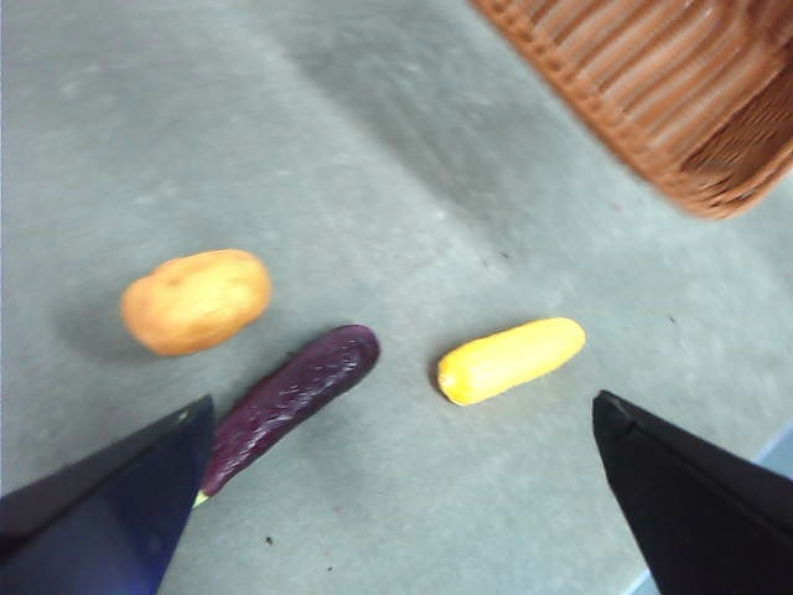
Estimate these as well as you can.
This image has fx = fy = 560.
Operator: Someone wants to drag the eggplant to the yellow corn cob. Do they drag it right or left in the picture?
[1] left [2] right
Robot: 2
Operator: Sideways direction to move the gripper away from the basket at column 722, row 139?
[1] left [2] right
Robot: 1
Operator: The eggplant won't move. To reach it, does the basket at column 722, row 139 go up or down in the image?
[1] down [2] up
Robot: 1
